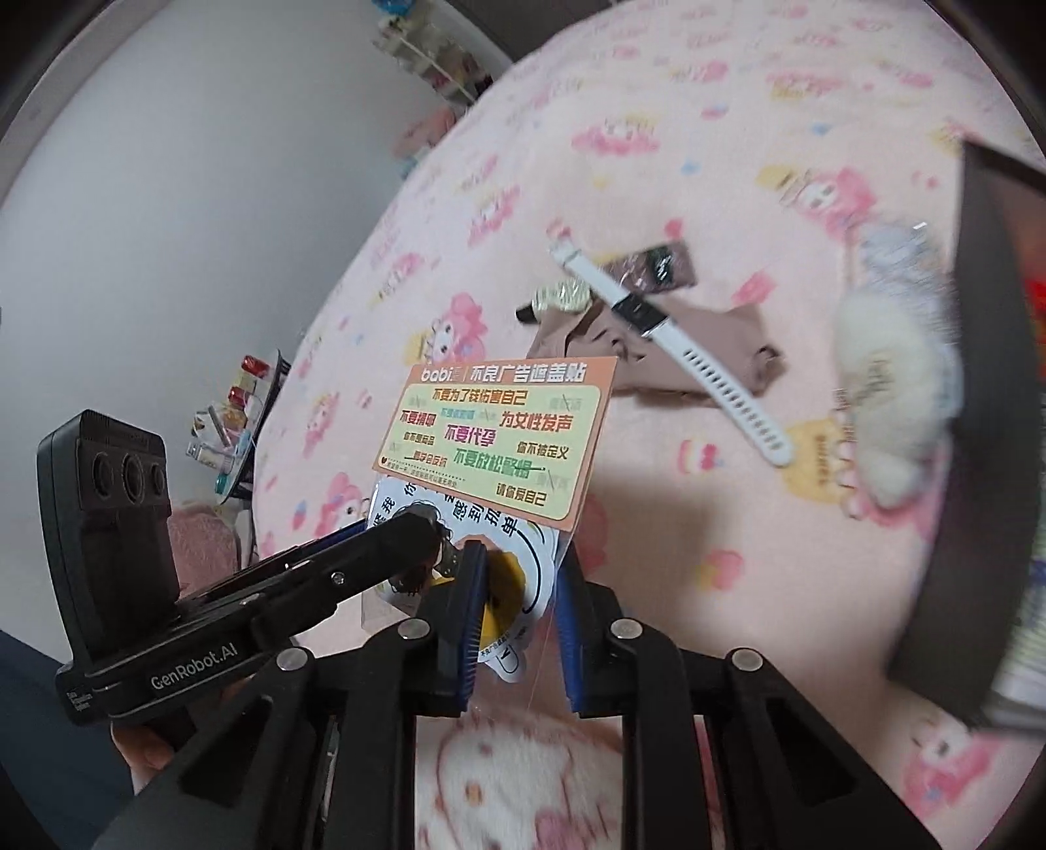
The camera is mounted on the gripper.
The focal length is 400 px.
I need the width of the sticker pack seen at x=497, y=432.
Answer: About 5 centimetres
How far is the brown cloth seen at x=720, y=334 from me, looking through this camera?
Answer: About 20 centimetres
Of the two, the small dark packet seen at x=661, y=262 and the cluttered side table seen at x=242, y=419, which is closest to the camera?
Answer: The small dark packet
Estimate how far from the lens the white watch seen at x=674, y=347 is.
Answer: About 22 centimetres
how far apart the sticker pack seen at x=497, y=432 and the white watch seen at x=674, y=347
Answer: About 14 centimetres
